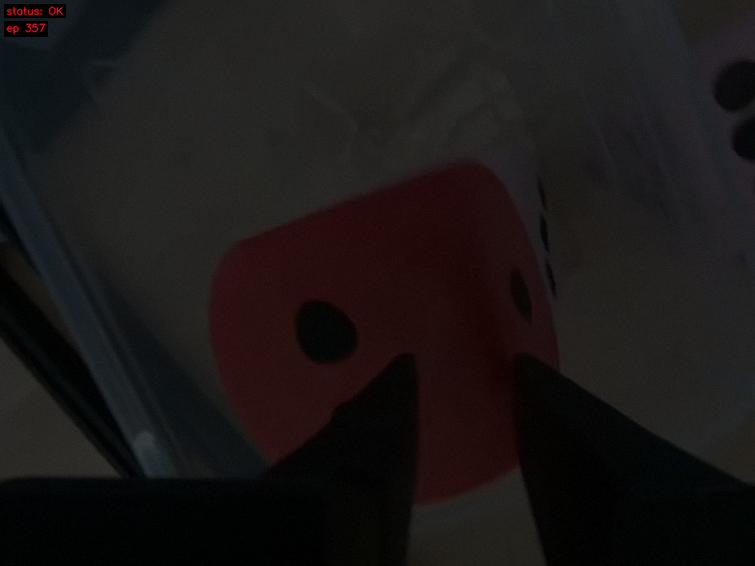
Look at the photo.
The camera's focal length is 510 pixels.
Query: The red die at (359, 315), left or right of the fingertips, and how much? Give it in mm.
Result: left 21 mm
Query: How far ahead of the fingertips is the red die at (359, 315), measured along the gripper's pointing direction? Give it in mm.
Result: 9 mm
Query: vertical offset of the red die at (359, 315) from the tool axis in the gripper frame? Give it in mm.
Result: up 11 mm
